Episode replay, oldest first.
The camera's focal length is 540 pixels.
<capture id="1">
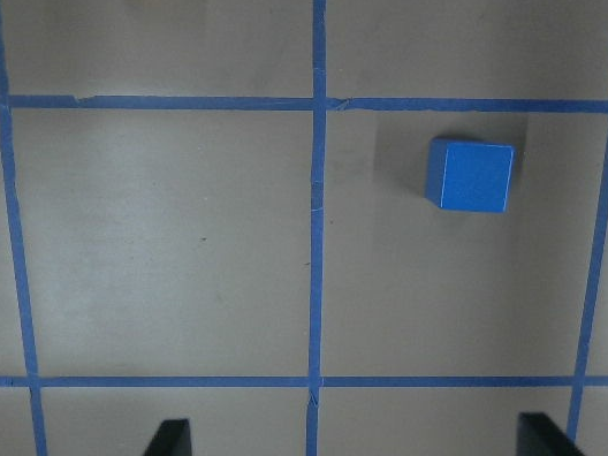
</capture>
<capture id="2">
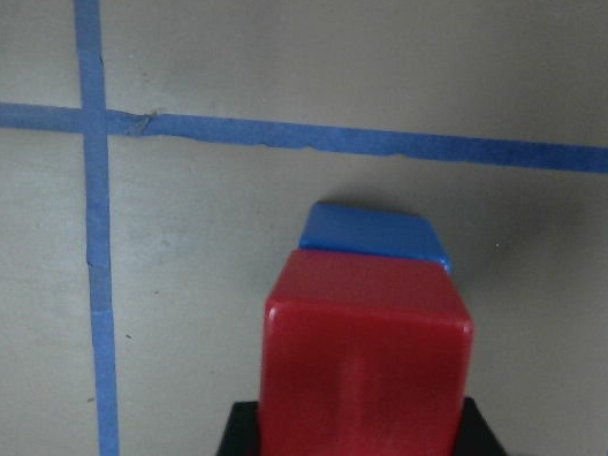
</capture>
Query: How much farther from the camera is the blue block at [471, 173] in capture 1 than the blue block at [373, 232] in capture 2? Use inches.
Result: 7.8 inches
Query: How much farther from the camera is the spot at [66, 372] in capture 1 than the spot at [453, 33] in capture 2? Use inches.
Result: 10.7 inches
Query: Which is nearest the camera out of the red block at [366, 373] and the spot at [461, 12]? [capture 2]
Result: the red block at [366, 373]
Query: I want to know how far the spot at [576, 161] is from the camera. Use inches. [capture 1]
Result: 17.2 inches
